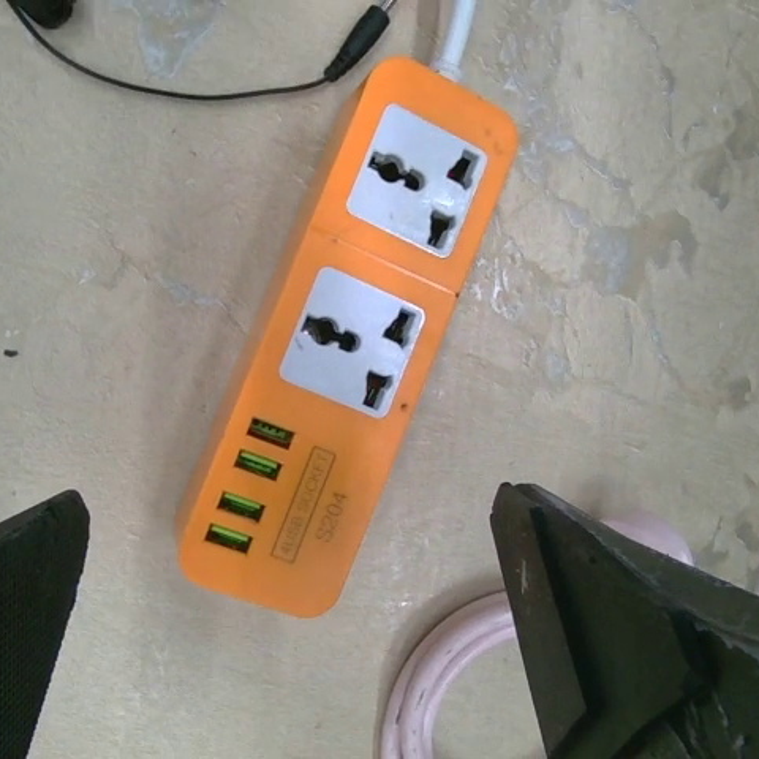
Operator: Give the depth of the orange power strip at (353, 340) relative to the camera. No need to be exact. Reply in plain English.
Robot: About 19cm from the camera.
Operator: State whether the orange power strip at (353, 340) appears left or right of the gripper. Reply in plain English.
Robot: Confirmed: right.
